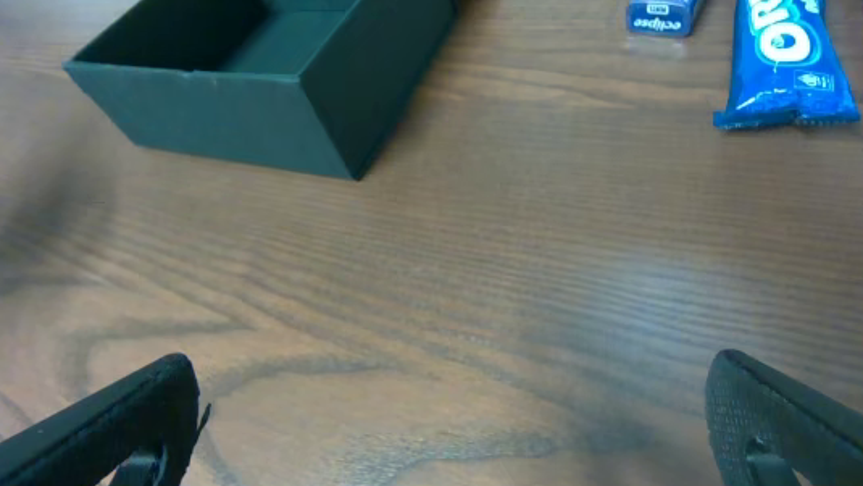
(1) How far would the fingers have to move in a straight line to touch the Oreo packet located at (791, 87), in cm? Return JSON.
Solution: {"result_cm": 23.6}
